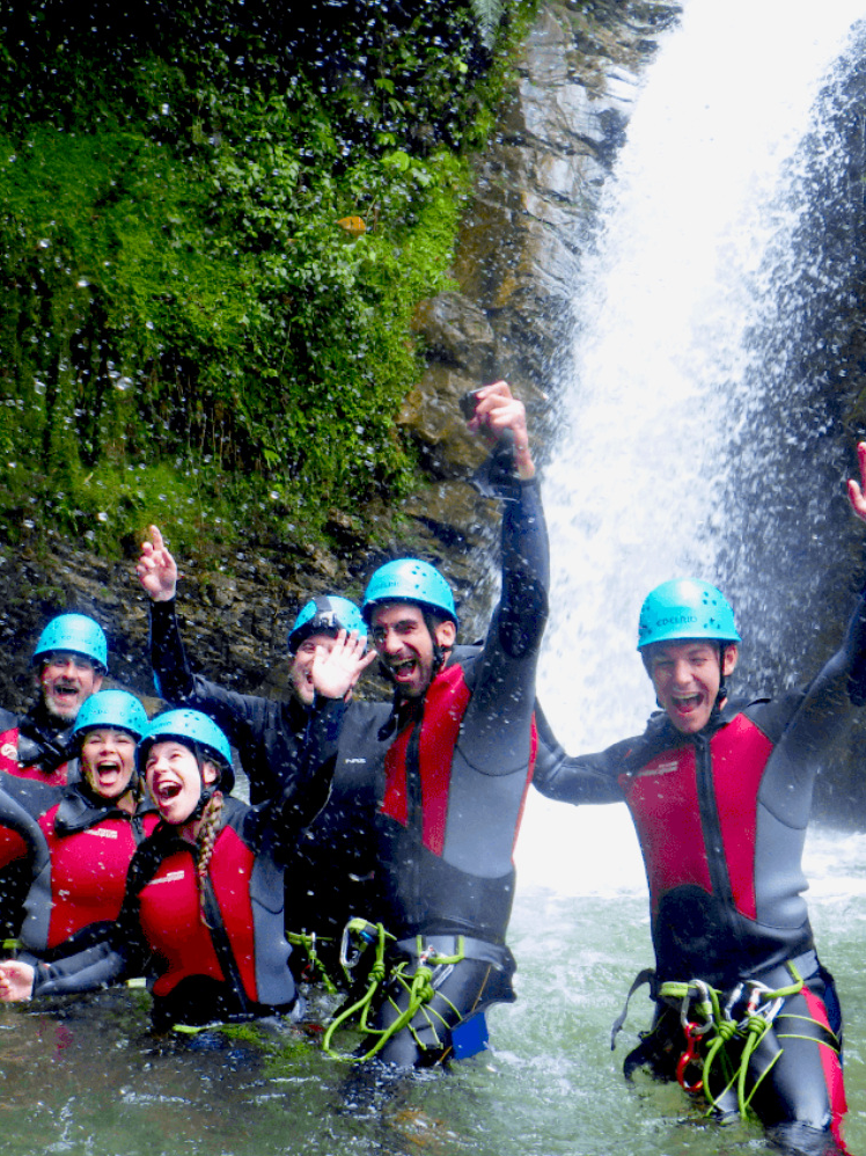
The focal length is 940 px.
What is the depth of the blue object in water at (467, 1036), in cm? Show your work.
Opposite edges: (473, 1015), (473, 1056)
True size ~ 11.9 cm
Apparent size = 1056 - 1015 = 41 px
Distance from the camera = focal length * true size / apparent size = 940 * 11.9 / 41 = 272.8 cm
